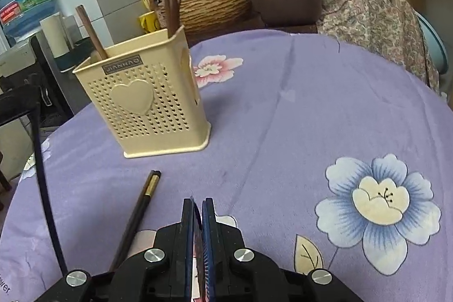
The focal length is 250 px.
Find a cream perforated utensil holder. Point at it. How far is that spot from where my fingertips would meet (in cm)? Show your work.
Where the fingertips would meet: pixel (198, 212), depth ≈ 12.9 cm
Cream perforated utensil holder: pixel (145, 91), depth ≈ 29.0 cm
Forward = object depth - fingertip depth = 29.0 - 12.9 = 16.1 cm
Right of the fingertips ≈ -6.1 cm
Down from the fingertips ≈ -9.7 cm
Total distance = √(forward² + right² + down²) = √(16.1² + (-6.1)² + (-9.7)²) = 19.8 cm
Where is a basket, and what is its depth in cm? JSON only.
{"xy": [220, 6], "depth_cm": 76.3}
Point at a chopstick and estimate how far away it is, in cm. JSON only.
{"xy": [86, 21], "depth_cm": 30.9}
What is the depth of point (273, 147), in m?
0.302
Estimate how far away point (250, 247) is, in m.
0.212
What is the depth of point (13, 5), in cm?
69.3
